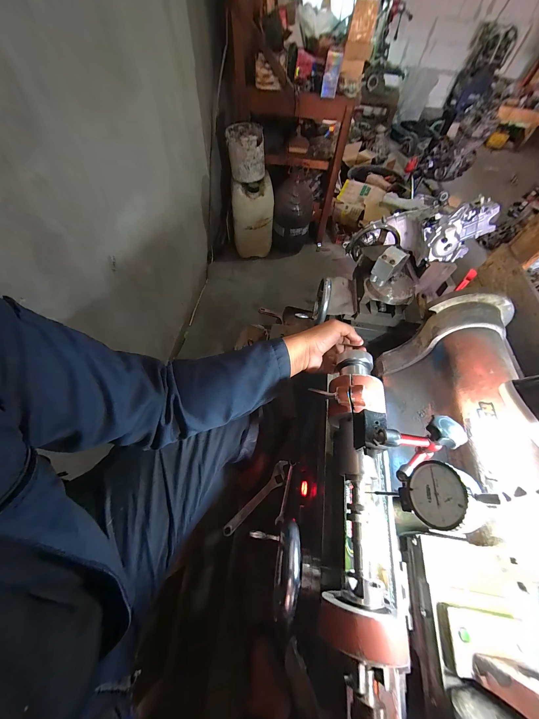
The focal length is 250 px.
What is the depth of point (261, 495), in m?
0.79
